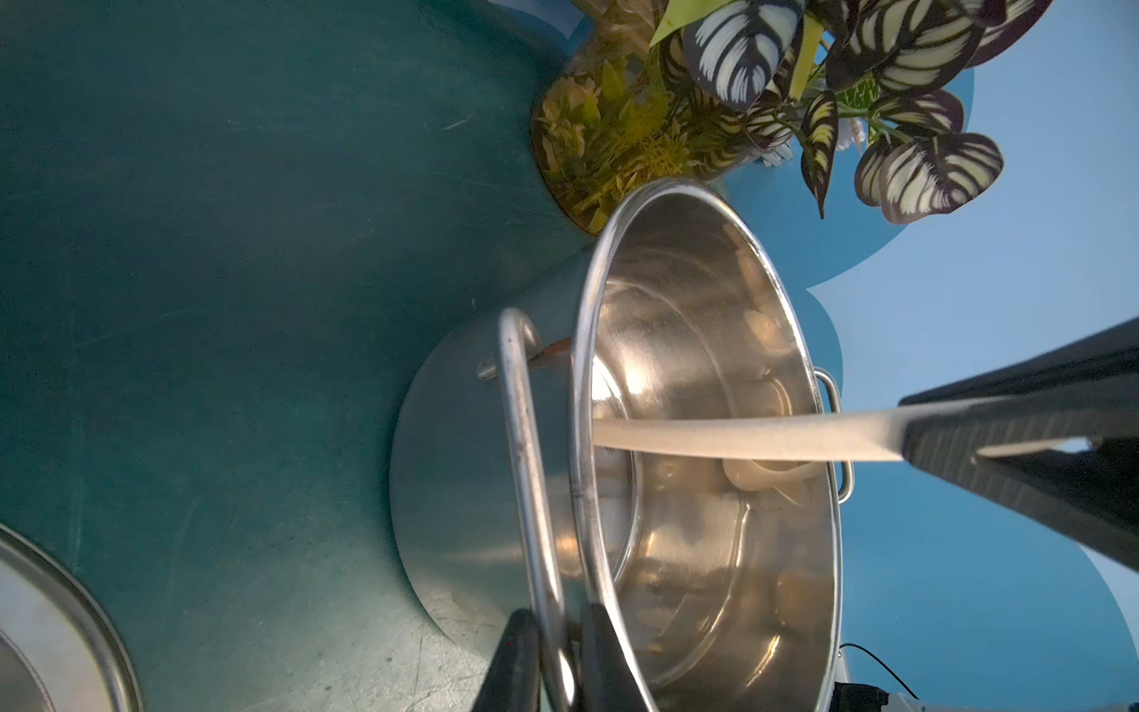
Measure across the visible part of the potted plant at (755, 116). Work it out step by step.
True size ~ 29.2 cm
Endpoints: (534, 116), (964, 116)
Apparent size = 964 - 534 = 430 px
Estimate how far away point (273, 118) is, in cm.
22.1
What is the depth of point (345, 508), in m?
0.214
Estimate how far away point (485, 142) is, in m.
0.323
